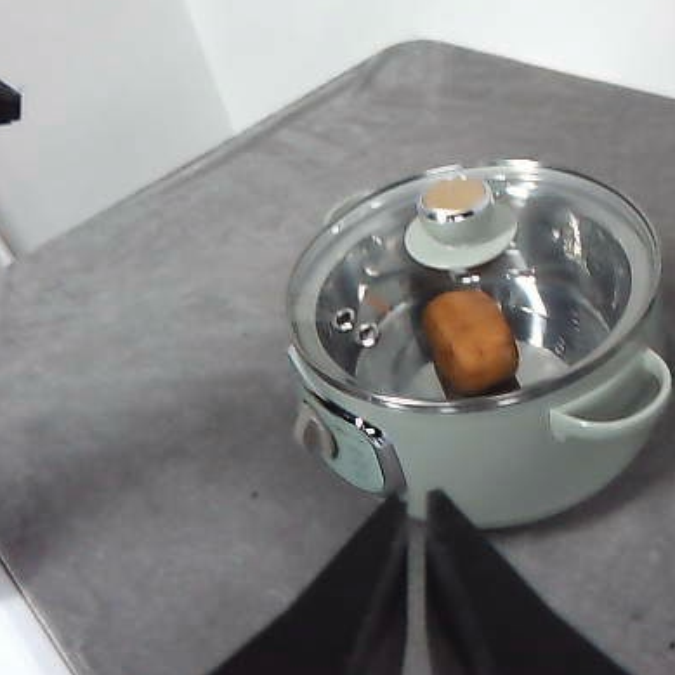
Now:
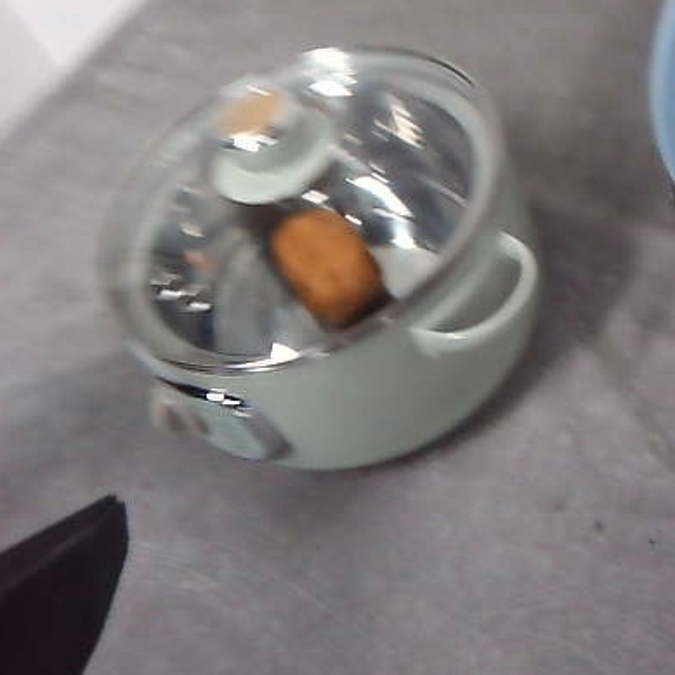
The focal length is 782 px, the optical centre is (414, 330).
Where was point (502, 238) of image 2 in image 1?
[646, 353]
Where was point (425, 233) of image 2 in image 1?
[560, 338]
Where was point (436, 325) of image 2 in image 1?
[572, 411]
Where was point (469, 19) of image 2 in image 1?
[629, 164]
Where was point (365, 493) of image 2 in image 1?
hidden
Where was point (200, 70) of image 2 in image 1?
[376, 151]
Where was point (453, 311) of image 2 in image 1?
[590, 403]
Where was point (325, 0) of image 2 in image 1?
[500, 118]
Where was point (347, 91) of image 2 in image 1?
[530, 199]
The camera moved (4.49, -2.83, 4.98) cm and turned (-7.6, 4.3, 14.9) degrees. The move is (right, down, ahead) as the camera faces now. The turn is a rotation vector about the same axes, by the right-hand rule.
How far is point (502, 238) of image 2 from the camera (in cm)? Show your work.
Match in image 1: (646, 353)
Lens distortion: small
Without the rotation = (646, 353) rotated by (7.6, -4.3, -14.9) degrees = (571, 198)
Shift in x = 571 − 502 = 69 px
Pixels from centre = 571 − 414 = 157 px
Depth = (focal length × move right − pixels from centre × move ahead) ÷ shift = (782 × 4.49 − 157 × 4.98) ÷ 69 = (3511.18 − 781.86) ÷ 69 = 2729.32 ÷ 69 = 39.6 cm
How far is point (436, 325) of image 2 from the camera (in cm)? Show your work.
Match in image 1: (572, 411)
Lens distortion: small
Without the rotation = (572, 411) rotated by (7.6, -4.3, -14.9) degrees = (514, 273)
Shift in x = 514 − 436 = 78 px
Pixels from centre = 514 − 414 = 100 px
Depth = (focal length × move right − pixels from centre × move ahead) ÷ shift = (782 × 4.49 − 100 × 4.98) ÷ 78 = (3511.18 − 498) ÷ 78 = 3013.18 ÷ 78 = 38.6 cm
